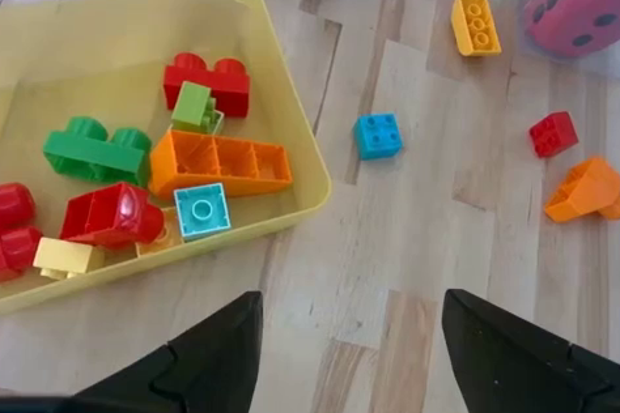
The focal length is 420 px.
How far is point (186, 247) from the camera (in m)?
0.268
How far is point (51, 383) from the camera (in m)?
0.283
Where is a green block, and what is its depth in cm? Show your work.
Pixel: (89, 158)
Edge pixels: (48, 139), (148, 163)
Size in the image = sqrt((148 - 48)^2 + (163 - 139)^2) = 103 px
True size ≈ 6.8 cm
Depth = focal length * true size / size in the image = 420 * 6.8 / 103 = 27.7 cm
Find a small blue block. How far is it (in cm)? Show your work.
Pixel: (200, 200)
Edge pixels: (177, 215), (225, 206)
Size in the image = sqrt((225 - 177)^2 + (215 - 206)^2) = 49 px
True size ≈ 3.2 cm
Depth = focal length * true size / size in the image = 420 * 3.2 / 49 = 27.4 cm
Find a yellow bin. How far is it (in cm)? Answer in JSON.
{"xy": [8, 69], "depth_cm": 31.6}
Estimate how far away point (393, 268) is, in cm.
35.3
